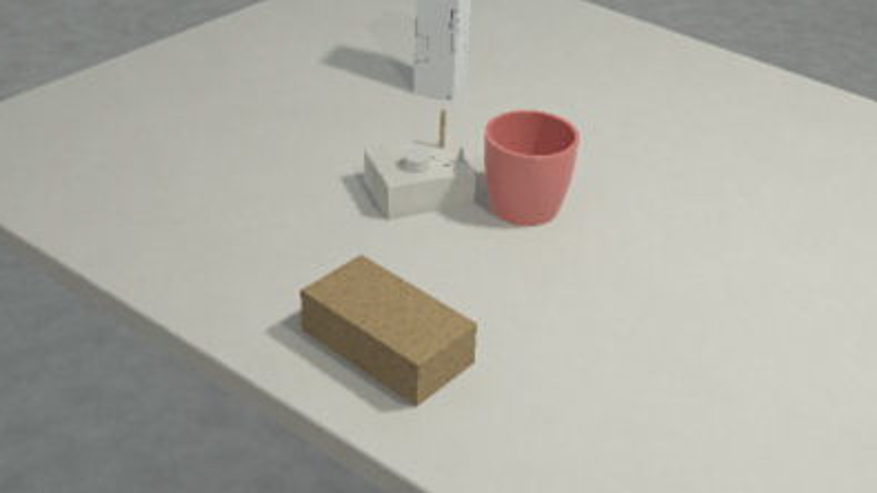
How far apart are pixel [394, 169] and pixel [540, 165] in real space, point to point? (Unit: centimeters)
15.3 centimetres
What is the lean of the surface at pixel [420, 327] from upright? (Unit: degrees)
90 deg
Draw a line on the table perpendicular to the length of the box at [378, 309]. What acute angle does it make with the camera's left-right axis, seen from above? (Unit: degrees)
49 deg
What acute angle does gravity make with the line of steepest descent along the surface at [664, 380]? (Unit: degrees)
90 deg
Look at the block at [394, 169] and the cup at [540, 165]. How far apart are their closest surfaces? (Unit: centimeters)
0.9 centimetres
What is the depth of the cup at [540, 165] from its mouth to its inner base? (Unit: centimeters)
8.4 centimetres
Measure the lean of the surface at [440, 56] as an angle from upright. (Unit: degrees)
0 deg
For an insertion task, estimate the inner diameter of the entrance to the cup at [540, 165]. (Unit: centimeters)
8.5 centimetres
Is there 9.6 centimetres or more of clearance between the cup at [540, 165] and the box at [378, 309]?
yes
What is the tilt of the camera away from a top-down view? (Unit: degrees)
54 deg
